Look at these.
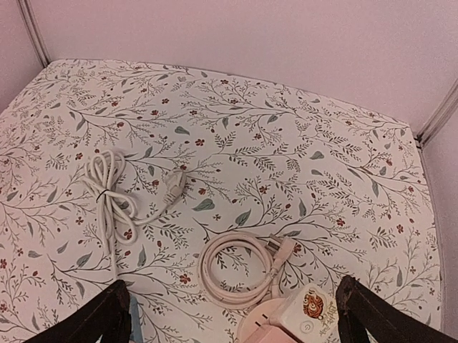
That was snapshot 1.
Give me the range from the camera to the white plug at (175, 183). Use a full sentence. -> In camera coordinates, the white plug at (175, 183) has a depth of 35.2 cm.
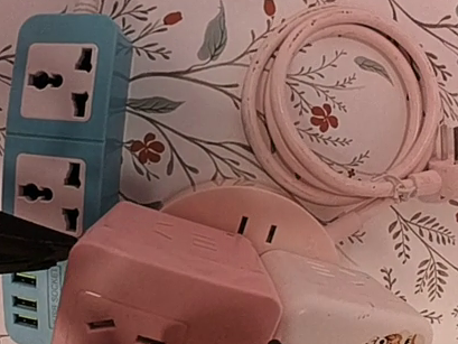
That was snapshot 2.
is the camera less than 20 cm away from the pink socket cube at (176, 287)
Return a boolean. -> True
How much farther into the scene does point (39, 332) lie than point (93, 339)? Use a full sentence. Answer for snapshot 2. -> The additional distance from the camera to point (39, 332), beyond point (93, 339), is 6.2 cm.
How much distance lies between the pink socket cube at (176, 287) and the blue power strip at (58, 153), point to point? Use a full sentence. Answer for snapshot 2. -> The blue power strip at (58, 153) lies at a distance from the pink socket cube at (176, 287) of about 9.0 cm.
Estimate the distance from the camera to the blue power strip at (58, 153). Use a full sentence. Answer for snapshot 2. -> The distance from the camera to the blue power strip at (58, 153) is 15.1 cm.
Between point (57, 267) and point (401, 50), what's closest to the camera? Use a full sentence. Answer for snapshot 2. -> Of point (57, 267) and point (401, 50), the one in front from the camera's view is point (57, 267).
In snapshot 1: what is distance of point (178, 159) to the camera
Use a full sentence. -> From the look of it, point (178, 159) is 41.3 cm from the camera.
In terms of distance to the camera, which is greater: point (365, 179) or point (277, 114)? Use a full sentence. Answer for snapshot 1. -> In terms of distance to the camera, between point (365, 179) and point (277, 114) the larger belongs to point (277, 114).
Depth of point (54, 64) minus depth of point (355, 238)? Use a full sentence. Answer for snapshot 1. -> With point (355, 238) set to zero depth, point (54, 64) sits at 25.5 cm.
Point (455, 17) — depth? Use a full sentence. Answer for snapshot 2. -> Point (455, 17) sits 18.6 cm from the camera.
